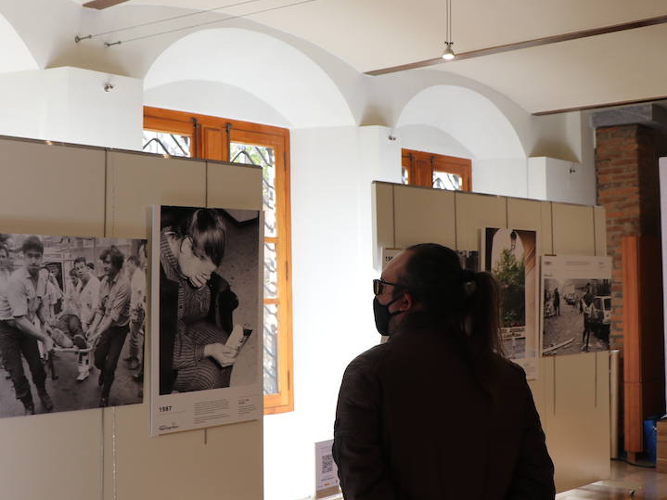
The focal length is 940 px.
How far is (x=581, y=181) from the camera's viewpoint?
11.5 meters

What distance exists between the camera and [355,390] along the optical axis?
7.29 ft

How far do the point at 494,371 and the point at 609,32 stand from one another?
6.17m

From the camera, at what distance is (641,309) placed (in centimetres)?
1149

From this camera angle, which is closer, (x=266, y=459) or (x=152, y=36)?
(x=152, y=36)

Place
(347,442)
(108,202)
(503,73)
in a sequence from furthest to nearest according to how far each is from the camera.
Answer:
(503,73), (108,202), (347,442)

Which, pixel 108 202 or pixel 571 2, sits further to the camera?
pixel 571 2

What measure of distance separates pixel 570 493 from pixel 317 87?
4.44 metres

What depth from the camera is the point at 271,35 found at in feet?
25.2

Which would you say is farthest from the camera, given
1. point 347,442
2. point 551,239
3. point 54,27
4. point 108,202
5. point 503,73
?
point 503,73

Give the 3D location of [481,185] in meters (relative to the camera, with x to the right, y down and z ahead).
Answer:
(1.74, -0.77, 11.24)

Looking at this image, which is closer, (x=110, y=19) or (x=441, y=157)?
(x=110, y=19)

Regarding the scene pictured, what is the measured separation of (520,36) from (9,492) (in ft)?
18.4

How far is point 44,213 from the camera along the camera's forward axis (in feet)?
14.0

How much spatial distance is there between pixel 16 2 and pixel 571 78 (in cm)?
576

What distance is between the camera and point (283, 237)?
8.82m

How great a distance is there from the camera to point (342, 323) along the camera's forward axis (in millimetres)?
8466

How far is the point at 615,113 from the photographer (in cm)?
1149

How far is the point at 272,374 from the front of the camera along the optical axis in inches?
339

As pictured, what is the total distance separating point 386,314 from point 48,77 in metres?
4.26

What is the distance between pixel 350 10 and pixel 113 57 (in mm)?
1843

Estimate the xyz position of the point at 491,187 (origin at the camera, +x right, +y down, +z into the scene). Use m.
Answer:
(1.85, -0.73, 11.17)

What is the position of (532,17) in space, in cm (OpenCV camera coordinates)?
(153, -180, 738)
